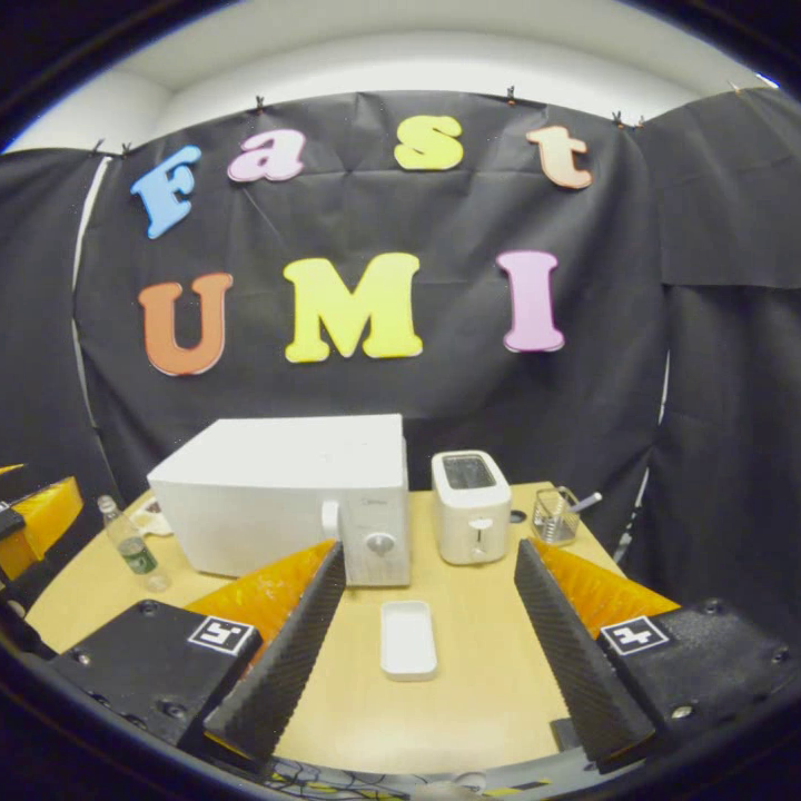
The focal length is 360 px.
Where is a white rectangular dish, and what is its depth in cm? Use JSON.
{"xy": [408, 640], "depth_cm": 41.8}
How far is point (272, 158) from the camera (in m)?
0.727
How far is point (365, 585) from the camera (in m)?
0.556
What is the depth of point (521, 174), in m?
0.789
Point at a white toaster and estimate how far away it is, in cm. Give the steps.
Location: (471, 506)
Opposite edges: (436, 510), (509, 504)
Apparent span = √((509 − 436)² + (510 − 504)²) = 73 px
True span ≈ 12.7 cm
Depth = focal length × true span / apparent span = 360 × 12.7 / 73 = 62.6 cm
